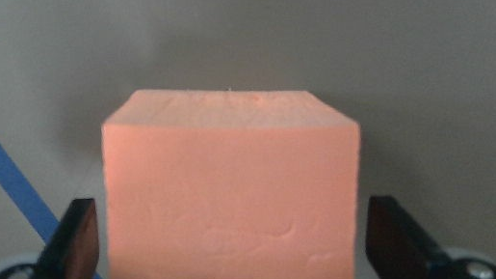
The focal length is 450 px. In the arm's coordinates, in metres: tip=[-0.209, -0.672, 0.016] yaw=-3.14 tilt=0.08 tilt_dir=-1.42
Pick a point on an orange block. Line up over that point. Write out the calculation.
Orange block: at (231, 185)
Spot straight below the gripper: (232, 207)
Error right in the image ≈ -0.002 m
Error up in the image ≈ 0.024 m
Image right, in the arm's axes = (cos(yaw), sin(yaw)) = (cos(-3.14), sin(-3.14)) = (-1.000, -0.002)
Image up, in the arm's axes = (-sin(yaw), cos(yaw)) = (0.002, -1.000)
Move = error right × image right + error up × image up = -0.002 × (-1.000, -0.002) + 0.024 × (0.002, -1.000) = (0.002, -0.024) m
Target = tip + move = (-0.209, -0.672) + (0.002, -0.024) = (-0.207, -0.696) m
Distance to move = √(0.002² + (-0.024)²) = 0.024 m
Lined up before the move (within 0.02 m)? 0.024 ≥ 0.02, so no
